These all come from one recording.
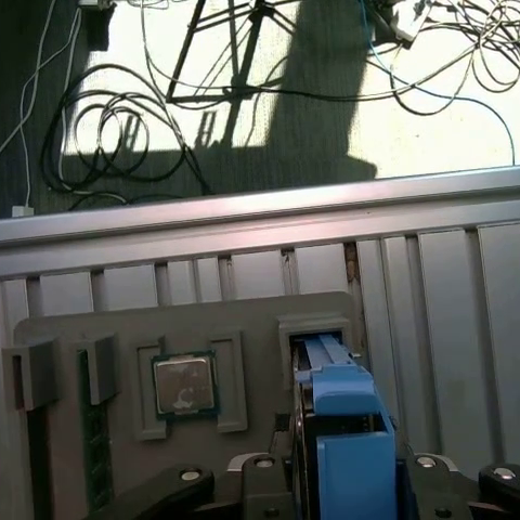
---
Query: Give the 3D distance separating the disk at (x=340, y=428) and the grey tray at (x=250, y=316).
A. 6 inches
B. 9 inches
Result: A.
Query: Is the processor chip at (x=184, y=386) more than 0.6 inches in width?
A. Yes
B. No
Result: A.
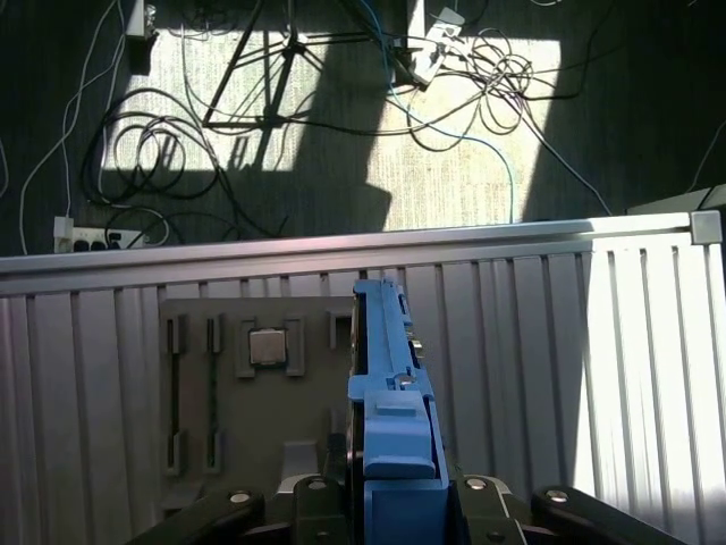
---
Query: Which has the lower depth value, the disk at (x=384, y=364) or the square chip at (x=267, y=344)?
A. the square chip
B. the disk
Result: B.
